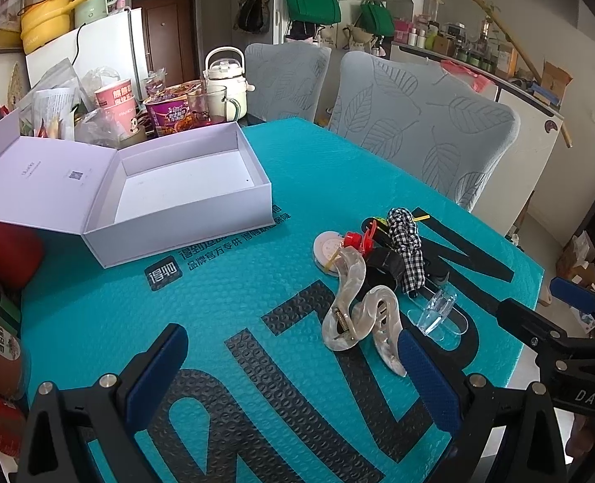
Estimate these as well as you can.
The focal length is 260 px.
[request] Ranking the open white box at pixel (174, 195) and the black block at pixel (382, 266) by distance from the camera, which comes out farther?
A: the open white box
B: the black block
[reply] A
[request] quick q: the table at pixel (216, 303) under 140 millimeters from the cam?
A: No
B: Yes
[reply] A
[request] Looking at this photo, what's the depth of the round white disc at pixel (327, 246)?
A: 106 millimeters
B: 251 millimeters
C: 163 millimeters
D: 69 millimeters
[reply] B
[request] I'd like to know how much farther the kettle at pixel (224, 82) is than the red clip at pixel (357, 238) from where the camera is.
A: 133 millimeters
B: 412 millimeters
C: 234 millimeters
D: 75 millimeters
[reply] C
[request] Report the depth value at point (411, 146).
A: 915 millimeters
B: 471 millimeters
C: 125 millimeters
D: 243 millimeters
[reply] B
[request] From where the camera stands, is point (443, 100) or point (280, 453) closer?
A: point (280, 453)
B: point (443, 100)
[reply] A
